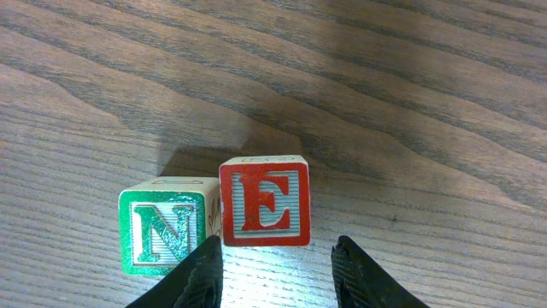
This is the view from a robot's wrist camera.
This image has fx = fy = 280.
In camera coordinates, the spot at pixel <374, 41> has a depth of 119 mm.
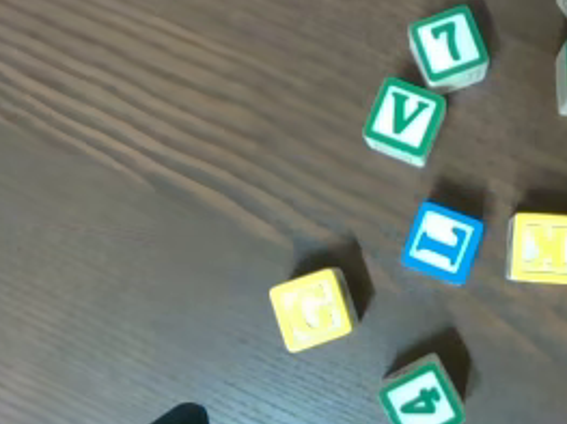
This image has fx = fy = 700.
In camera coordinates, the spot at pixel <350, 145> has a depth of 348 mm.
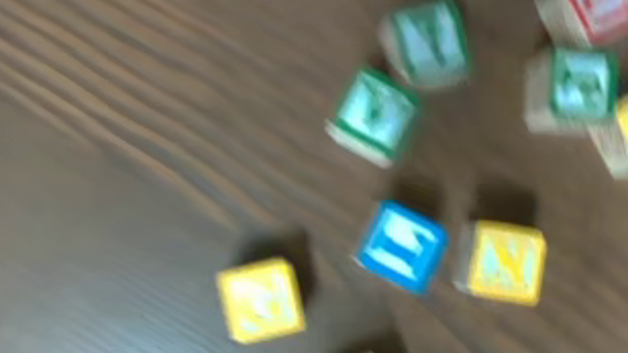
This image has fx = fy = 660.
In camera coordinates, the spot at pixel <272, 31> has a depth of 324 mm.
